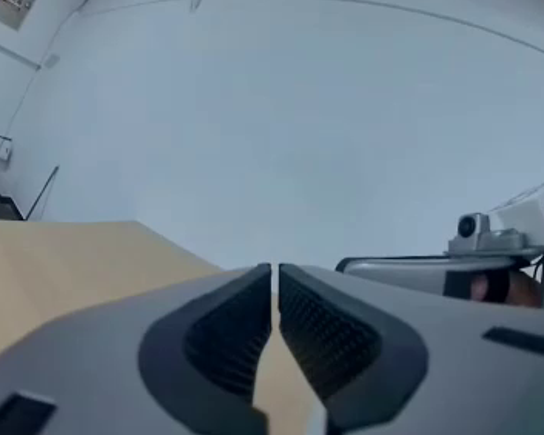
### From this vantage point, how far off is pixel (202, 124)? Round it.
100cm

### From this vantage point, how far off is pixel (104, 91)? Round it.
117cm

### From this vantage point, how far off is pixel (74, 209)? Round it.
127cm

### From this vantage point, how far off is pixel (473, 221)? Round it.
16cm

### From this vantage point, how far off is pixel (87, 232)? Round it.
77cm

### From this vantage point, how far off is pixel (282, 70)? Round it.
89cm

### the depth at pixel (439, 20)? Round it.
69cm

